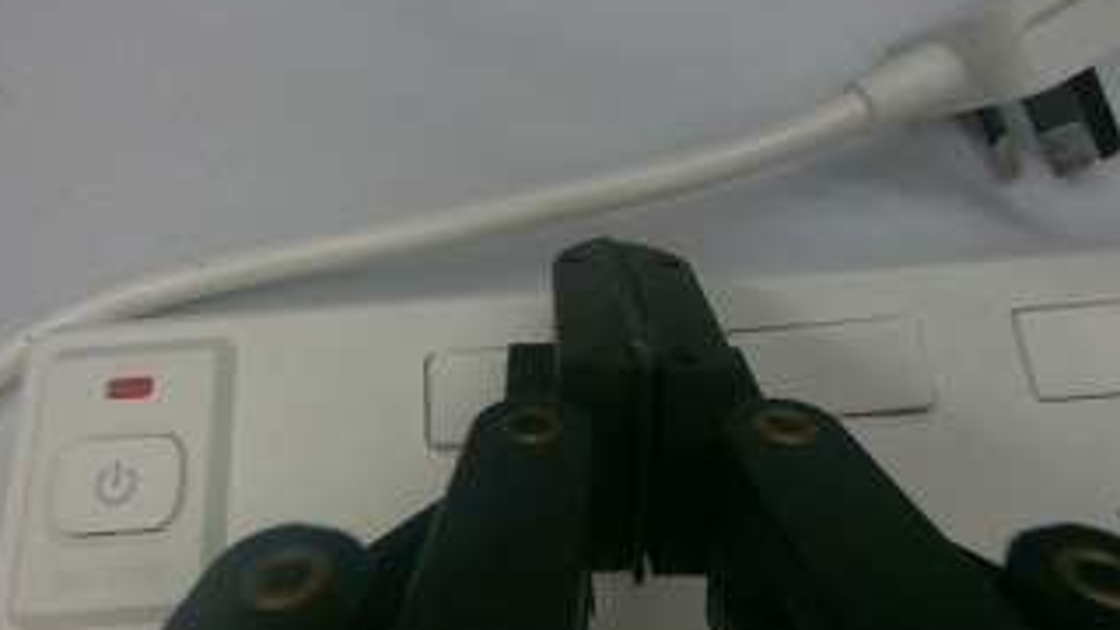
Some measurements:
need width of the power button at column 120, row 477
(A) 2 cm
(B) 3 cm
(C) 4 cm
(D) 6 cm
A
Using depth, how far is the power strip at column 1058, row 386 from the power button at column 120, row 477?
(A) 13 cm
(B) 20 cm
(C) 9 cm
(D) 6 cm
A
